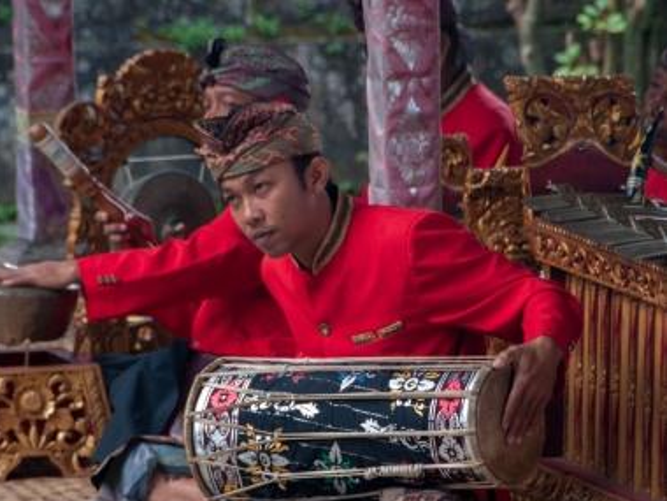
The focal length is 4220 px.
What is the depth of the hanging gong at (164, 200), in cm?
1473.3
